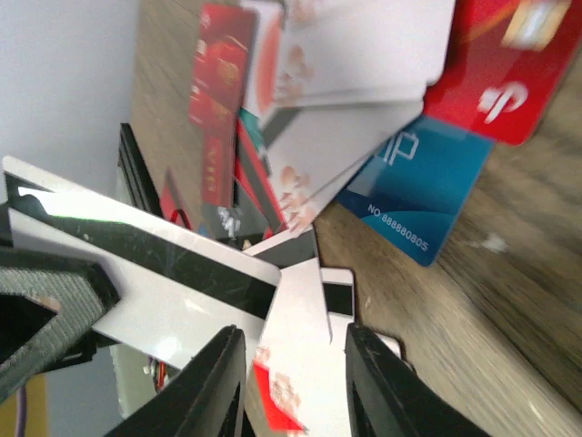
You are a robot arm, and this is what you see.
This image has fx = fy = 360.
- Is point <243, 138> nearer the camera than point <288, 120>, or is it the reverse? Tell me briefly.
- Should be point <288, 120>.
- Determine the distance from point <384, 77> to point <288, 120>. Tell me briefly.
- 0.058 metres or so.
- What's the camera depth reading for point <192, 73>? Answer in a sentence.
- I'd say 0.271 metres.
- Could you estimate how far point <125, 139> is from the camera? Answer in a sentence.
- The camera is 0.514 metres from point <125, 139>.
